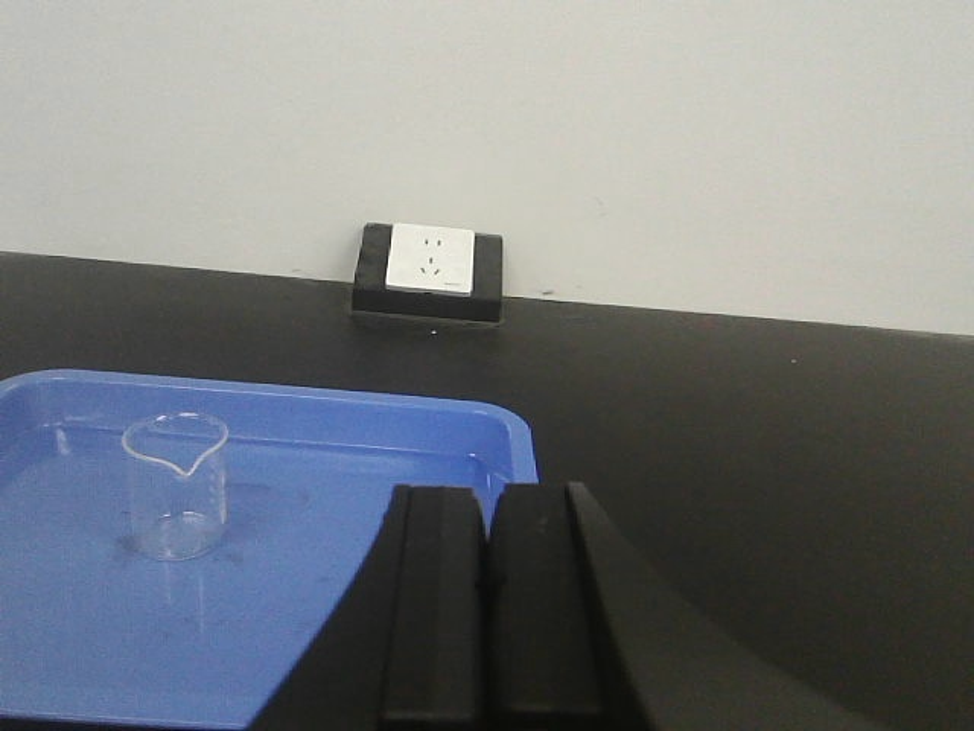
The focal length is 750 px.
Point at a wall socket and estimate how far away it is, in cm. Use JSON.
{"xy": [434, 259], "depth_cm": 77.8}
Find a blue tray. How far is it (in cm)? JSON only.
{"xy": [274, 617], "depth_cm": 35.9}
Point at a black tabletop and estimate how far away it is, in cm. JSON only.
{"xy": [761, 459], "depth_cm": 55.6}
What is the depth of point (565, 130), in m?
0.786
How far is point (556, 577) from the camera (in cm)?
9.4
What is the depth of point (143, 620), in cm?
34.8
